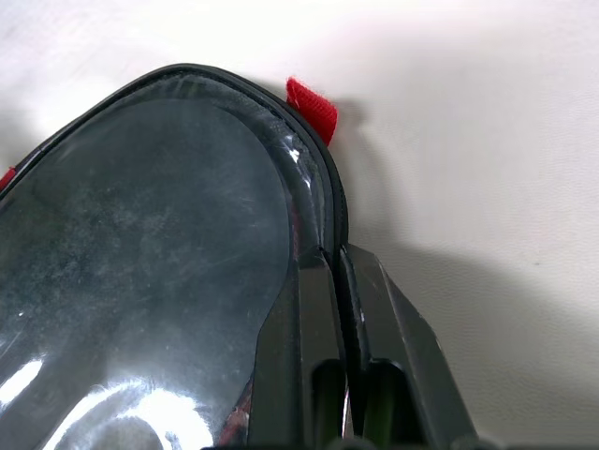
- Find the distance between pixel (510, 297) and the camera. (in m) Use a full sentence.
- Pixel (510, 297) has a depth from the camera of 0.094 m.
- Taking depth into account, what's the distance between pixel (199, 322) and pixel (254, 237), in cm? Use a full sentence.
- The segment joining pixel (199, 322) and pixel (254, 237) has a length of 3.0 cm.
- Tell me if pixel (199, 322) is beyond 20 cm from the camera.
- no
